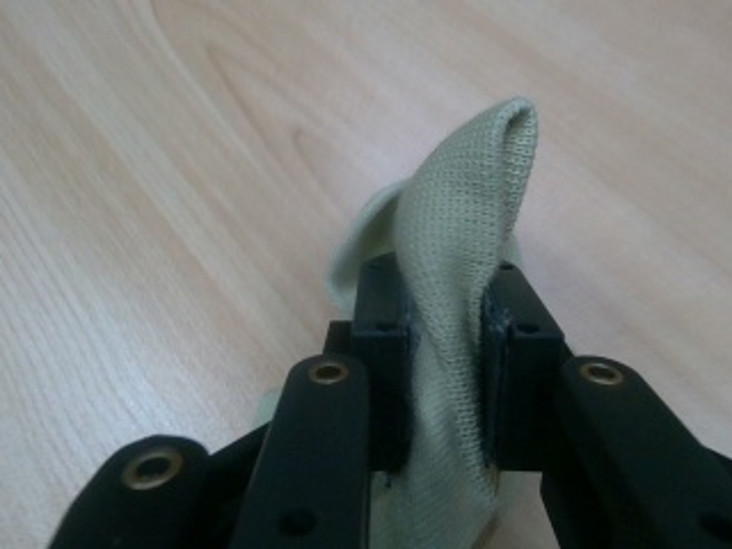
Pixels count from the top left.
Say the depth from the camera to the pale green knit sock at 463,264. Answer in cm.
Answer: about 8.6 cm
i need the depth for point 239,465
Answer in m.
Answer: about 0.064 m
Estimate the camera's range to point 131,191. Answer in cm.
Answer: about 14.4 cm
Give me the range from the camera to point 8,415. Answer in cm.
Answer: about 11.8 cm
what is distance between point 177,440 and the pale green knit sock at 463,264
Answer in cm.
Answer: about 5.2 cm
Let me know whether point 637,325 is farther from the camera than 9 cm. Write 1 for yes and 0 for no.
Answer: 1
